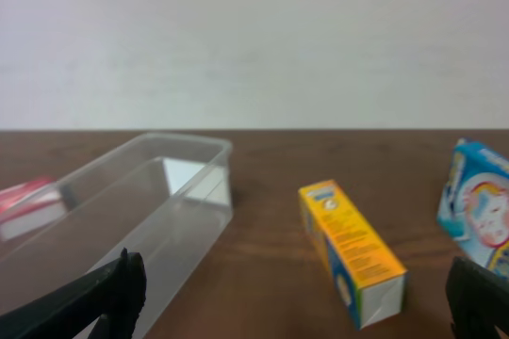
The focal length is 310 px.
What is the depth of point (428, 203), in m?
0.40
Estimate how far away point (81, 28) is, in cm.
55.7
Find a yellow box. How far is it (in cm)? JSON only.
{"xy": [368, 272], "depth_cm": 23.6}
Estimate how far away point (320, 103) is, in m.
0.58
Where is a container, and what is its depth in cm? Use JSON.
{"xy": [148, 196], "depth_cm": 39.0}
